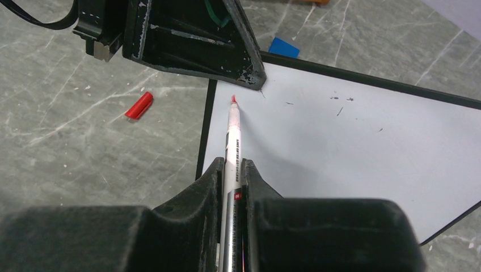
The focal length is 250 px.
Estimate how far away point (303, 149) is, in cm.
22.9
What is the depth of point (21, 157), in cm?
28.3
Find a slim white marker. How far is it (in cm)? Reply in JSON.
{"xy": [231, 247], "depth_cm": 10.6}
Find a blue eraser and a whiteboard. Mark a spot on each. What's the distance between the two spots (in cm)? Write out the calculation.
Blue eraser: pixel (281, 48), depth ≈ 36.5 cm
Whiteboard: pixel (346, 139), depth ≈ 21.3 cm
Offset across the image ≈ 13.6 cm
Depth offset = 36.5 − 21.3 = 15.2 cm
Total distance = √(offset across the image² + depth offset²) = √(13.6² + 15.2²) = 20.4 cm
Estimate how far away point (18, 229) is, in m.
0.034
